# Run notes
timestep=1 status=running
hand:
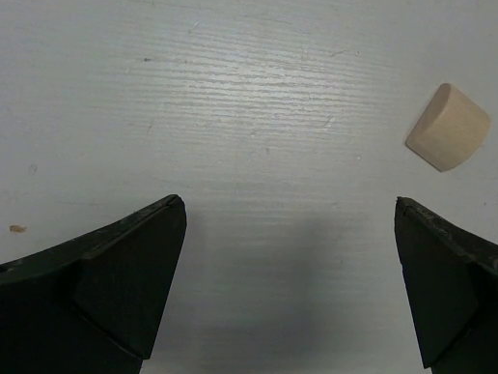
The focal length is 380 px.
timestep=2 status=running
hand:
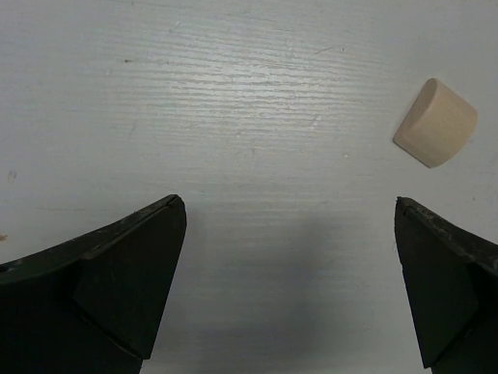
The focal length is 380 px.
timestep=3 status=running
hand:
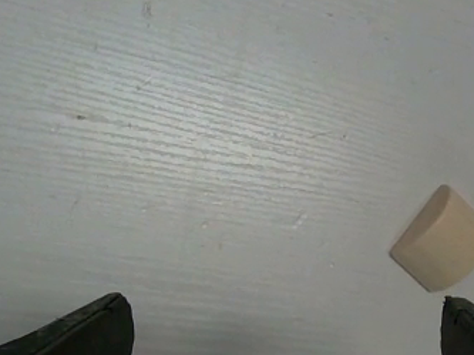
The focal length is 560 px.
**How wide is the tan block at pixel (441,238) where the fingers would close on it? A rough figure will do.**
0.04 m wide.

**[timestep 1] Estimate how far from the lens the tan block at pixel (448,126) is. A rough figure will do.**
The camera is 0.20 m from the tan block at pixel (448,126).

